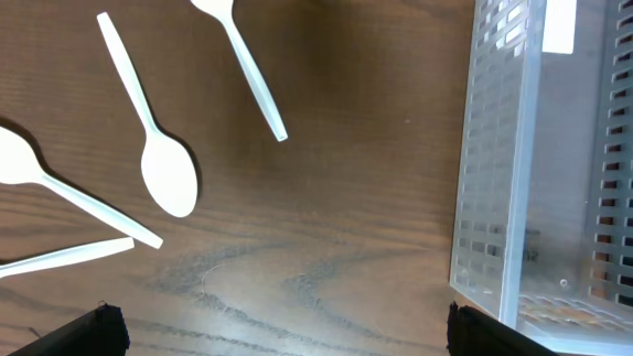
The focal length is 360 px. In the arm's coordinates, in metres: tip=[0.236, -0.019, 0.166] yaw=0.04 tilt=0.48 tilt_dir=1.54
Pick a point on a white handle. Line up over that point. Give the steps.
White handle: at (93, 205)
Going straight down, the gripper lands at: (275, 247)
Gap right in the image ~ -0.139 m
Gap up in the image ~ 0.032 m
Image right, in the arm's axes = (cos(yaw), sin(yaw)) = (cos(0.04), sin(0.04)) = (0.999, 0.040)
Image up, in the arm's axes = (-sin(yaw), cos(yaw)) = (-0.040, 0.999)
Move = gap right * image right + gap up * image up = -0.139 * (0.999, 0.040) + 0.032 * (-0.040, 0.999) = (-0.140, 0.026) m
Target = tip + move = (0.236, -0.019) + (-0.140, 0.026) = (0.096, 0.007) m
Distance to move = sqrt((-0.140)**2 + 0.026**2) = 0.142 m
Already lined up (within 0.02 m)? 0.142 >= 0.02, so no
